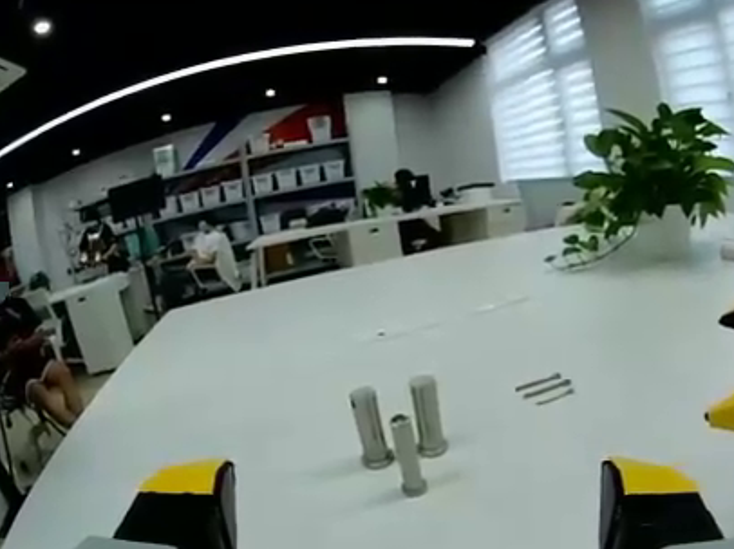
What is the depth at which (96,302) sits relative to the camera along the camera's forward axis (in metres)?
2.810

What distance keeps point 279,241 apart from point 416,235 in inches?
60.56

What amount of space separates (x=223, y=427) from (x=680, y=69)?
3057mm

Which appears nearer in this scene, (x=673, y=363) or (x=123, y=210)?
(x=673, y=363)

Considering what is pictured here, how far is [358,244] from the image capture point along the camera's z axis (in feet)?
10.532

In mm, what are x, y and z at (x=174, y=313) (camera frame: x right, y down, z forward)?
(-545, 101, 977)

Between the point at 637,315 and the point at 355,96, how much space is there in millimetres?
5969

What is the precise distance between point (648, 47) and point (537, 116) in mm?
1708

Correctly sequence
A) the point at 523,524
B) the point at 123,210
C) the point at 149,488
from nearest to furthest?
the point at 149,488 < the point at 523,524 < the point at 123,210

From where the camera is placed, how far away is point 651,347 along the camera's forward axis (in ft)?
1.137

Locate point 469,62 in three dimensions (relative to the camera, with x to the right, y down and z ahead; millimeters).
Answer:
(1379, -3083, 4757)

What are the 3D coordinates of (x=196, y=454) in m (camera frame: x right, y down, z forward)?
(-0.173, 0.172, 0.320)

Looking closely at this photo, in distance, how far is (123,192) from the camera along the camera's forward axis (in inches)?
134.80

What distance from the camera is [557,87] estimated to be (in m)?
3.149

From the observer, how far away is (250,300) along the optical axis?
952 mm

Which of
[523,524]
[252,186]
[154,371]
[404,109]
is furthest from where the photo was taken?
[404,109]

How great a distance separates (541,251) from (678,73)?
2.240 meters

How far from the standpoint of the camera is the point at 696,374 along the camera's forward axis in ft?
0.877

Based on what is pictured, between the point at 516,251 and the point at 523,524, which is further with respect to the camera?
the point at 516,251

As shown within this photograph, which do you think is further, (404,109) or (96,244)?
(404,109)

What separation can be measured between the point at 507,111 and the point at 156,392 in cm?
466.7

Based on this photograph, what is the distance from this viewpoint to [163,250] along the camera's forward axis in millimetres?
4942

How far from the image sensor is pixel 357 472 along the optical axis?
10.72 inches
